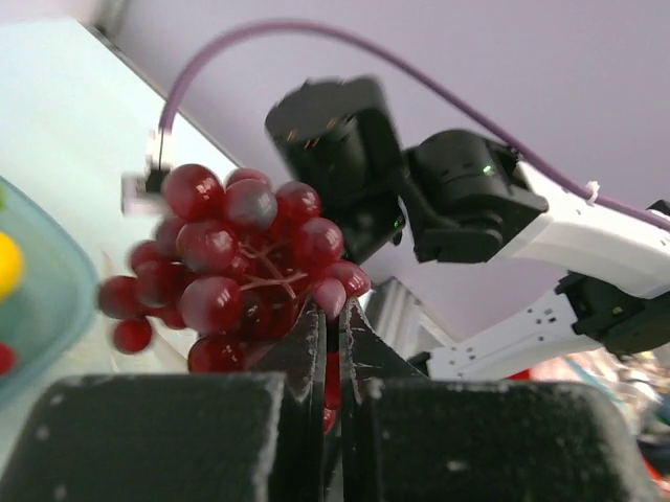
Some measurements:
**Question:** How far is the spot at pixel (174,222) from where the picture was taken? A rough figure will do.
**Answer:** 163 mm

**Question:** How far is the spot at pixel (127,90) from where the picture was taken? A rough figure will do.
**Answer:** 665 mm

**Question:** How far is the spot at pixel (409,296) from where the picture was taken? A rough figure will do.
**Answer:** 879 mm

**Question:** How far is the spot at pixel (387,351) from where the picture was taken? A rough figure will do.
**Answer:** 92 mm

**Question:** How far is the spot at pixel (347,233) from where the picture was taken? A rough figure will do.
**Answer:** 264 mm

